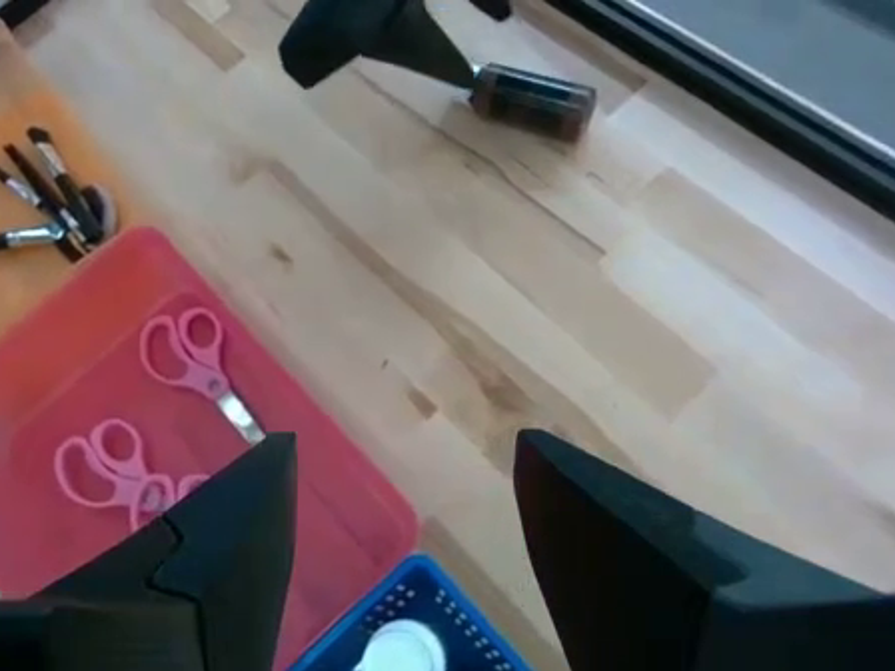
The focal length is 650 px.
Prompt: Which one is the hand closer to, the blue tray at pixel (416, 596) or the white cap at pixel (398, 670)?
Response: the white cap

